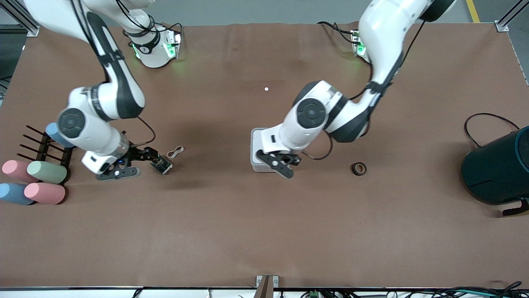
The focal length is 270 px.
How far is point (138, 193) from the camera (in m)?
1.09
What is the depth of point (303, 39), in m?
1.33
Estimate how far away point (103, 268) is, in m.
0.99
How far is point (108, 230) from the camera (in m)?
1.04
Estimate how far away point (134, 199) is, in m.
1.08
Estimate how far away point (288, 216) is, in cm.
104.8
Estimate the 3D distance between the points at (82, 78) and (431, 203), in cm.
162.8
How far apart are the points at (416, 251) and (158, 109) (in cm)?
119.4
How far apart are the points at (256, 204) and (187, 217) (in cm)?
27.2
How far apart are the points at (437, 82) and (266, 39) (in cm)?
82.2
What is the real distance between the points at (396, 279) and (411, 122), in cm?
63.6
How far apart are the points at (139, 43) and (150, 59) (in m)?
0.10
